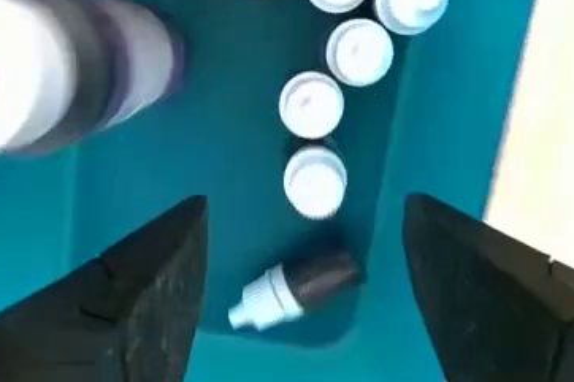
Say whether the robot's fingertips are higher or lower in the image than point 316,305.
higher
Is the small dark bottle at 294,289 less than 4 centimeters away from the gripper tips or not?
nope
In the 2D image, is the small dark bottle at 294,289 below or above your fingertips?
below
